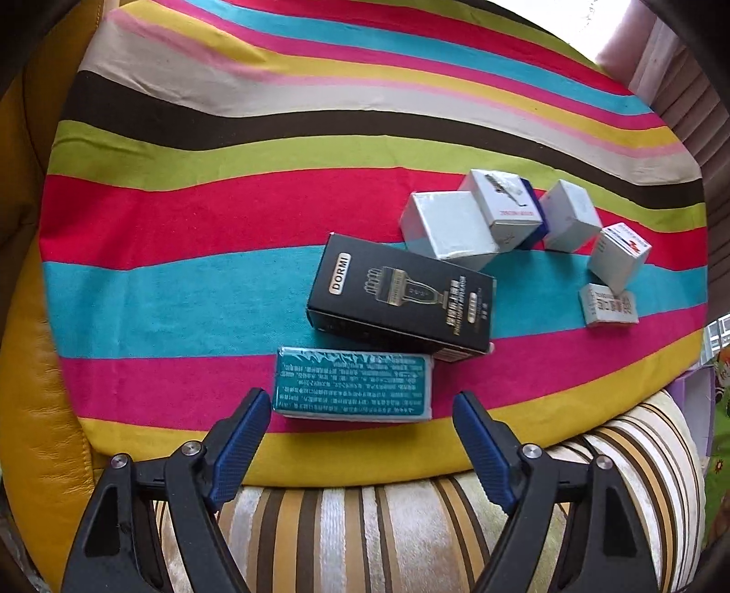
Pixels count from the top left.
how far away is the teal box @ (318, 383) from the black DORMI box @ (386, 297)
Report lengths in mm. Roughly is fine. -> Roughly 46mm
how far away is the beige striped cushion @ (427, 536) from the striped cloth @ (221, 134)
Report lengths in mm. Roughly is fine. -> Roughly 312mm
Would the teal box @ (318, 383) go between two walls 18mm apart? -> No
how long is the teal box @ (318, 383)
Report lengths in mm. Roughly is fine. -> Roughly 67mm
What's the z-distance of the beige striped cushion from the camera in mm? Roughly is fine. -> Roughly 98mm
